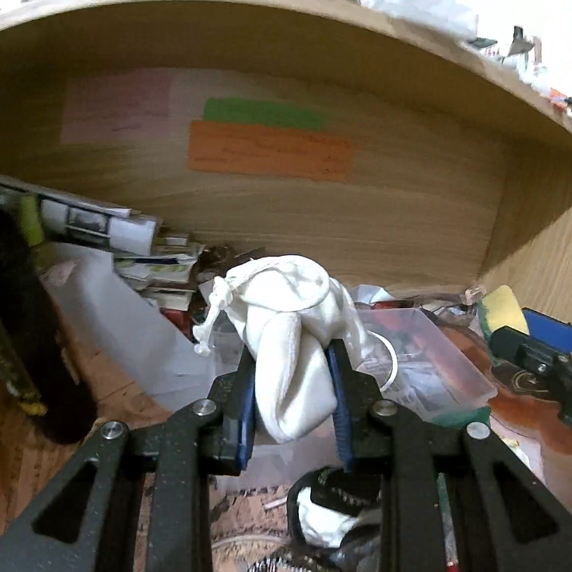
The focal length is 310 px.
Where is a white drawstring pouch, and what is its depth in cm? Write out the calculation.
Position in the image: (295, 333)
Edges: (227, 271), (333, 390)
Apparent span = sqrt((333 - 227)^2 + (390 - 271)^2) = 159 px
Real span ≈ 5.8 cm
Distance from the camera = focal length * real span / apparent span = 310 * 5.8 / 159 = 11.3 cm
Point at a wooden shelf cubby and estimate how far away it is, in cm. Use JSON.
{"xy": [345, 208], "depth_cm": 42.1}
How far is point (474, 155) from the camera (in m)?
0.422
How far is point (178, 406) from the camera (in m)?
0.261
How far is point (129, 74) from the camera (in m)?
0.272
